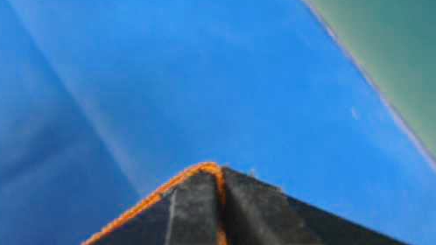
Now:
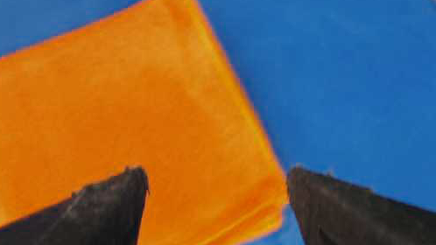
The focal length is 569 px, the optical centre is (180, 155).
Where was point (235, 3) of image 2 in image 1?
[76, 10]
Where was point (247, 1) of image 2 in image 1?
[87, 6]
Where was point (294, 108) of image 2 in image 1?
[143, 106]
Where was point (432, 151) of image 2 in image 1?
[275, 129]
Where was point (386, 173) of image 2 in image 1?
[234, 155]
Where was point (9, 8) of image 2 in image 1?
out of view
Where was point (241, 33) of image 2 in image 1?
[84, 39]
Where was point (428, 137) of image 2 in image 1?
[270, 116]
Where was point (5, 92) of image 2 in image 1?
out of view
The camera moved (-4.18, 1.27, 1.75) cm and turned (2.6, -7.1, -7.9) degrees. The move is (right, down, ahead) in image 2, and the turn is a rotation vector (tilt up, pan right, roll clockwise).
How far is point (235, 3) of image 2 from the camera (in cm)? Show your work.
In image 1: (76, 10)
Lens distortion: small
Corrected for the turn = (76, 10) rotated by (-2.6, 7.1, 7.9) degrees = (167, 31)
Parallax in x = 167 - 235 = -68 px
Pixels from centre = 167 - 180 = -13 px
Depth = (focal length × move right - pixels from centre × move ahead) / parallax = (569 × (-4.18) - (-13) × 1.75) / (-68) = (-2378.42 - (-22.75)) / (-68) = -2355.67 / (-68) = 34.6 cm
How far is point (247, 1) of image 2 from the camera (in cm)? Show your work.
In image 1: (87, 6)
Lens distortion: small
Corrected for the turn = (87, 6) rotated by (-2.6, 7.1, 7.9) degrees = (178, 28)
Parallax in x = 178 - 247 = -69 px
Pixels from centre = 178 - 180 = -2 px
Depth = (focal length × move right - pixels from centre × move ahead) / parallax = (569 × (-4.18) - (-2) × 1.75) / (-69) = (-2378.42 - (-3.5)) / (-69) = -2374.92 / (-69) = 34.4 cm
